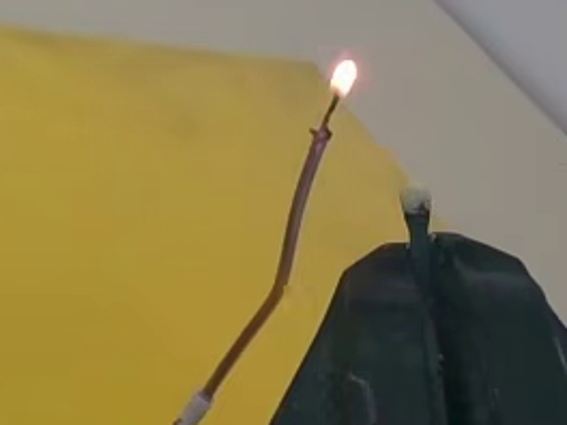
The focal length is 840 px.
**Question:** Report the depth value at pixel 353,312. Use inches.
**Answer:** The depth is 3.0 in.

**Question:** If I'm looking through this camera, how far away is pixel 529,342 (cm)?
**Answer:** About 7.3 cm from the camera.

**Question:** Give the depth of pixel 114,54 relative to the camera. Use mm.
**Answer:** I'd estimate 497 mm.

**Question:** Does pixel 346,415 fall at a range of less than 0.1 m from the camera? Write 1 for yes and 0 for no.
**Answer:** 1

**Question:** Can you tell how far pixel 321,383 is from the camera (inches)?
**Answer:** Roughly 2.8 in from the viewpoint.

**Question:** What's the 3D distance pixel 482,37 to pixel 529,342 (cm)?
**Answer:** Approximately 78.1 cm.

